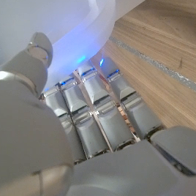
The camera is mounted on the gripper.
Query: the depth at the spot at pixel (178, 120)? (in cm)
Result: 42.7 cm.
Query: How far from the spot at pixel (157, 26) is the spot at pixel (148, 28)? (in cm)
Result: 2.7 cm.
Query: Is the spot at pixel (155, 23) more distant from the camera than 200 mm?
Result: Yes.
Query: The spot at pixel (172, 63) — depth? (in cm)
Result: 33.2 cm.
